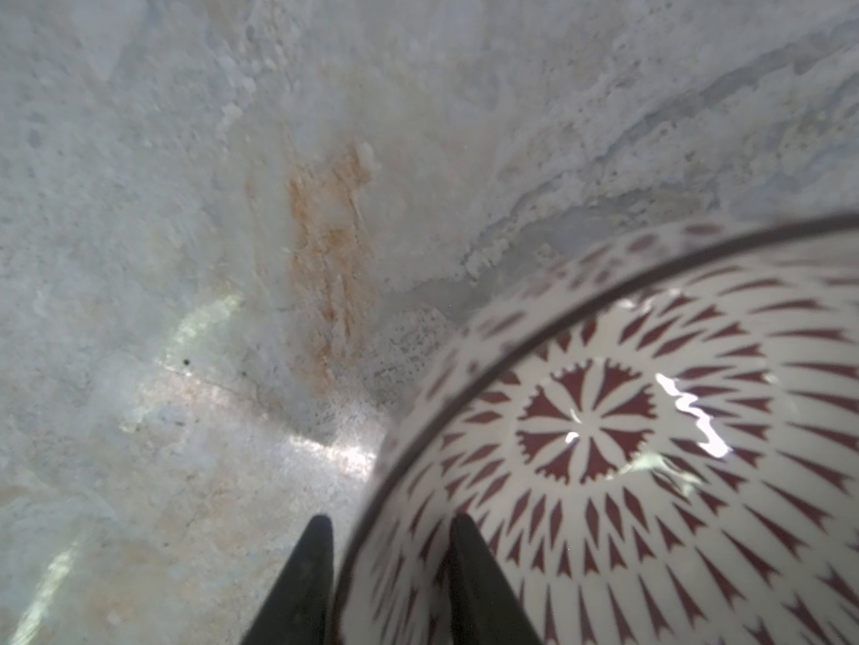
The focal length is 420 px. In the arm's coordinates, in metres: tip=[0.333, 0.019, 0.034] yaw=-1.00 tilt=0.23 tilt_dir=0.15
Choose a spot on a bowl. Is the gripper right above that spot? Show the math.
Bowl: pixel (710, 431)
Where the gripper would land: (378, 470)
Error right in the image ≈ 0.079 m
Error up in the image ≈ 0.018 m
Image right, in the arm's axes = (cos(yaw), sin(yaw)) = (cos(-1.00), sin(-1.00)) = (0.540, -0.841)
Image up, in the arm's axes = (-sin(yaw), cos(yaw)) = (0.841, 0.540)
Move = error right · image right + error up · image up = 0.079 · (0.540, -0.841) + 0.018 · (0.841, 0.540) = (0.058, -0.057) m
New position = tip + move = (0.333, 0.019) + (0.058, -0.057) = (0.391, -0.038) m
Length of the move = √(0.058² + (-0.057)²) = 0.081 m
Lined up (within 0.02 m)? 0.081 ≥ 0.02, so no
